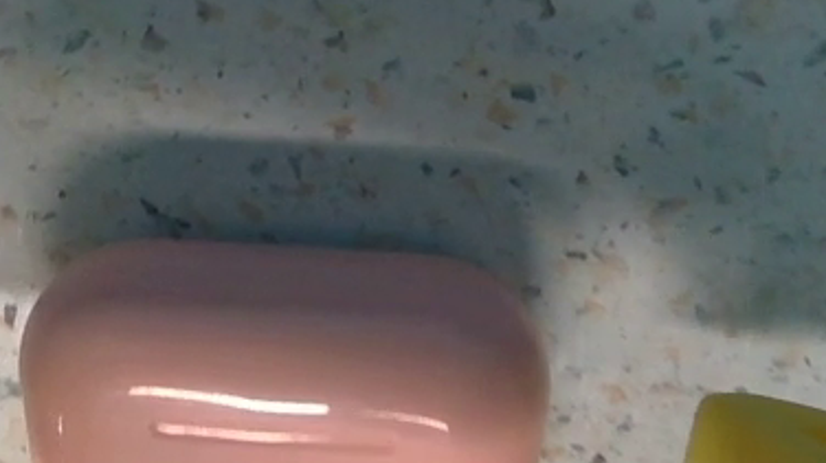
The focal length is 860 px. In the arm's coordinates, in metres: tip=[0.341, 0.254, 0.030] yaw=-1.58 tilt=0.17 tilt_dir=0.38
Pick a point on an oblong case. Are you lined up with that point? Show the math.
Oblong case: at (286, 420)
Where the gripper would land: (305, 437)
Offset right in the image ~ -0.002 m
Offset up in the image ~ 0.004 m
Image right, in the arm's axes = (cos(yaw), sin(yaw)) = (cos(-1.58), sin(-1.58)) = (-0.009, -1.000)
Image up, in the arm's axes = (-sin(yaw), cos(yaw)) = (1.000, -0.009)
Move = offset right * image right + offset up * image up = -0.002 * (-0.009, -1.000) + 0.004 * (1.000, -0.009) = (0.004, 0.002) m
Target = tip + move = (0.341, 0.254) + (0.004, 0.002) = (0.345, 0.256) m
Distance to move = sqrt(0.004**2 + 0.002**2) = 0.004 m
Lined up (within 0.02 m)? 0.004 < 0.02, so yes
